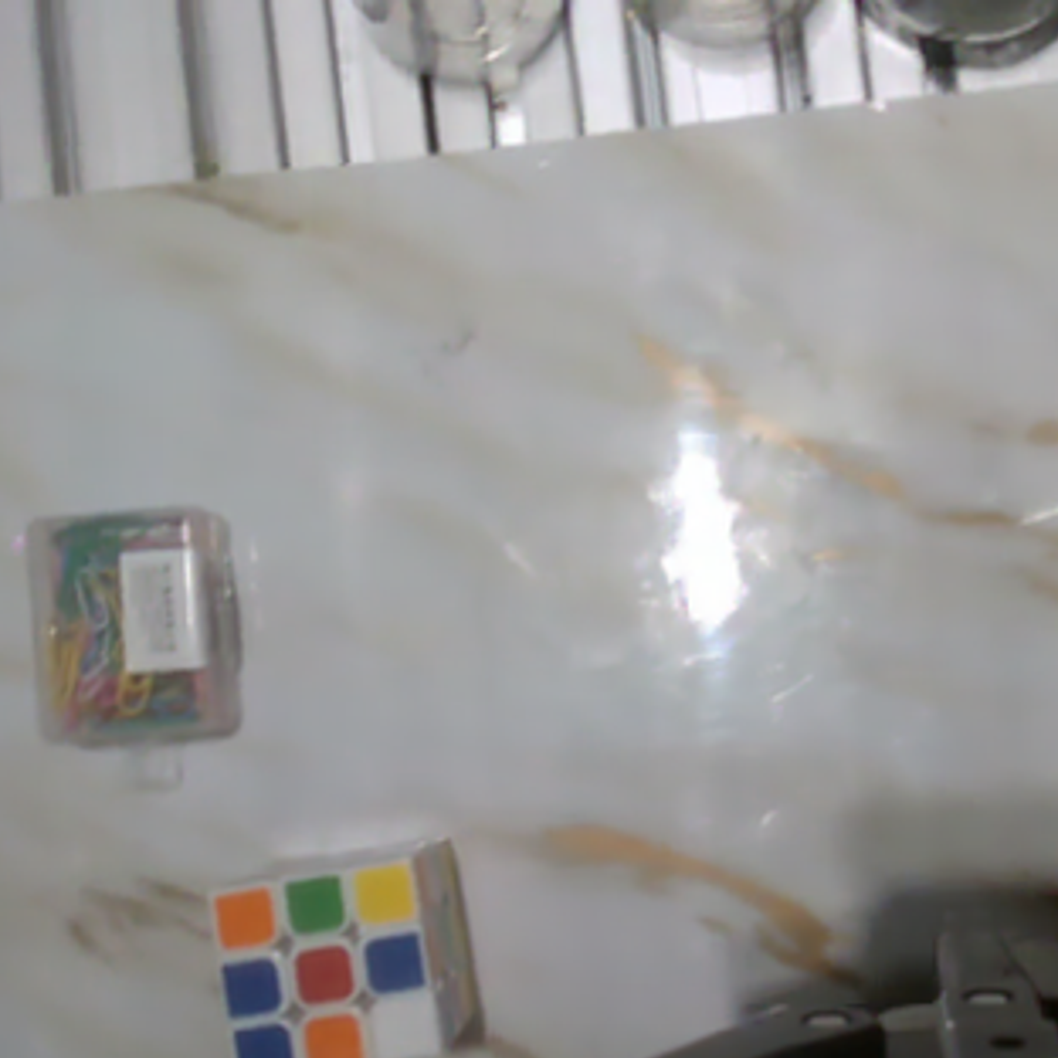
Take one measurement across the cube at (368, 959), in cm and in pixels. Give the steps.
Real size ≈ 6.9 cm
Edge pixels: (221, 983), (469, 944)
Size in pixels = √((469 − 221)² + (983 − 944)²) = 251 px
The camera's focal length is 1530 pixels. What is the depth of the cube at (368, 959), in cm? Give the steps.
Depth = focal length × real size / size in pixels = 1530 × 6.9 / 251 = 42.1 cm
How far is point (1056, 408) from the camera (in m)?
0.47
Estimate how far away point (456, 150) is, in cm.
47.6
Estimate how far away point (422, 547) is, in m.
0.47
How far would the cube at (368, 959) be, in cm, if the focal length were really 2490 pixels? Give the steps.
Depth = focal length × real size / size in pixels = 2490 × 6.9 / 251 = 68.5 cm
